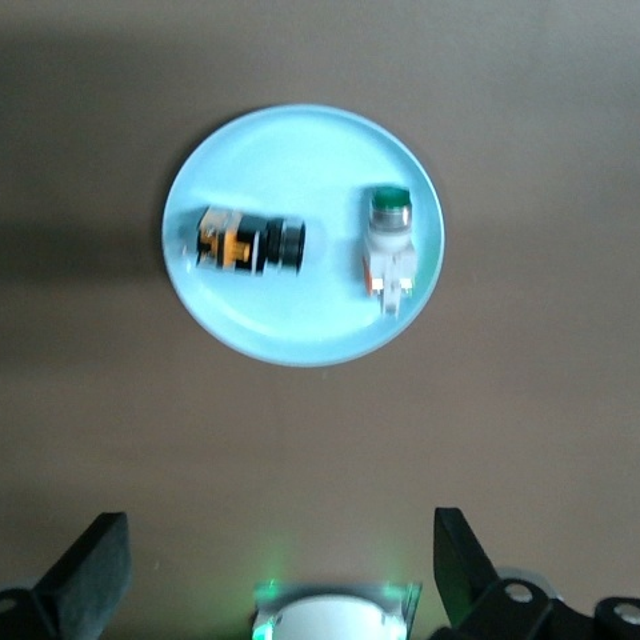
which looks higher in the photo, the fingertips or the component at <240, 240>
The component at <240, 240>.
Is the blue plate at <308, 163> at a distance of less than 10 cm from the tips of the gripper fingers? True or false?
False.
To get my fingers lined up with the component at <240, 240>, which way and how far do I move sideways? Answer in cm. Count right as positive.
-3.8
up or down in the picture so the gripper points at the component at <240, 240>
up
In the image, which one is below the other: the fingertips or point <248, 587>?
Point <248, 587>.
